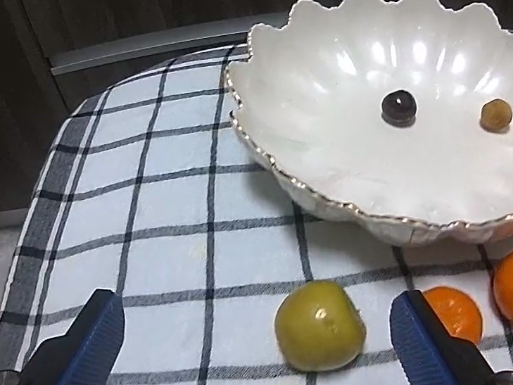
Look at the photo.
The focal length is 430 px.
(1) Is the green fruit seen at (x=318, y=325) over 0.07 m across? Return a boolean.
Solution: False
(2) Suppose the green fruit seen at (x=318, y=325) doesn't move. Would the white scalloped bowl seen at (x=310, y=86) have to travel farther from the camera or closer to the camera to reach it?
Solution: Closer
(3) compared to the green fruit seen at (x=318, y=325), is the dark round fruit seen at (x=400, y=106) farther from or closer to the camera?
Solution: Farther
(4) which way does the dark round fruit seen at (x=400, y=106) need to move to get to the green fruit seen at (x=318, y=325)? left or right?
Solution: Left
